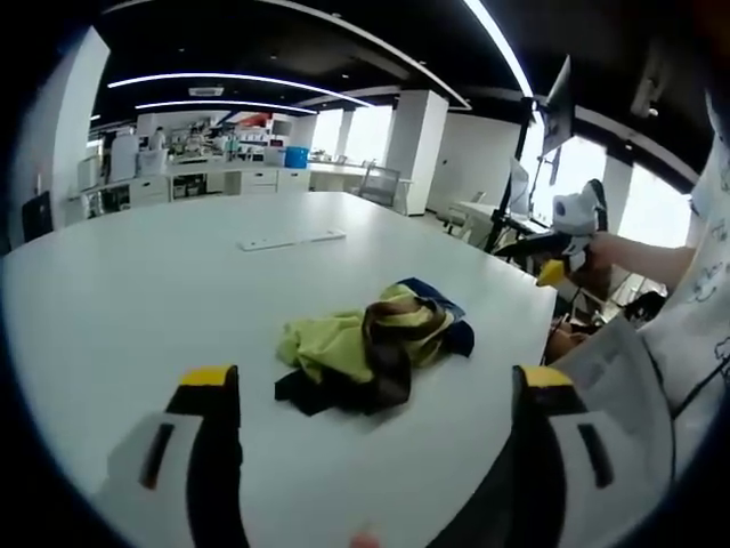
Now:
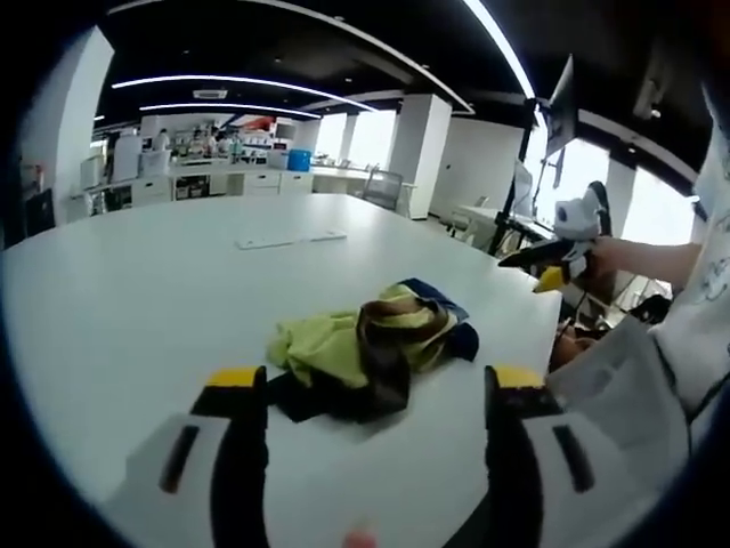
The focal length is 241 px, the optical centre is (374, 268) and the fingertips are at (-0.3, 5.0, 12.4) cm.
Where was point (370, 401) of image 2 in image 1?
[374, 395]
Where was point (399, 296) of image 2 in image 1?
[399, 295]
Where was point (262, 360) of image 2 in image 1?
[271, 358]
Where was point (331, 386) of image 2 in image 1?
[339, 381]
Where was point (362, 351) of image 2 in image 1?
[367, 348]
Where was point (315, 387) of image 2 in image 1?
[324, 383]
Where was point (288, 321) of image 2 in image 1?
[295, 321]
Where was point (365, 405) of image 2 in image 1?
[370, 400]
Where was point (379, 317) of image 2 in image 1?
[382, 317]
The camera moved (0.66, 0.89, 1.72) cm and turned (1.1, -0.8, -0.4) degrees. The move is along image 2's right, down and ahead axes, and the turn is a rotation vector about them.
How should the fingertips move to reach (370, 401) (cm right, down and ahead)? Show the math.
Match in image 1: (374, 395)
Lens distortion: too large to triangulate
Estimated depth ≈ 19.2 cm
Right of the camera ≈ -0.4 cm
Down from the camera ≈ 11.9 cm
From the fingertips = (right, down, depth) - fingertips = (-0.4, 11.9, 19.2) - (-0.3, 5.0, 12.4) = (-0.1, 6.9, 6.8) cm
Between the fingers? no
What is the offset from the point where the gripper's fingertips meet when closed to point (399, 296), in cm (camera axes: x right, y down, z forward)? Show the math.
Match in image 1: (399, 295)
Lens distortion: small
Corrected for the turn = (399, 295) rotated by (-1.1, 0.8, 0.4) degrees = (402, 300)
Disparity in y = 300 - 296 = 4 px, too small to triangulate
Estimated depth ≈ 32.6 cm
Right of the camera = (x - centre x) * depth / focal length = (399 - 374) * 32.6 / 241 = 3.4 cm
Down from the camera = (y - centre y) * depth / focal length = (296 - 268) * 32.6 / 241 = 3.8 cm
From the fingertips = (right, down, depth) - fingertips = (3.4, 3.8, 32.6) - (-0.3, 5.0, 12.4) = (3.7, -1.2, 20.2) cm
Between the fingers? no
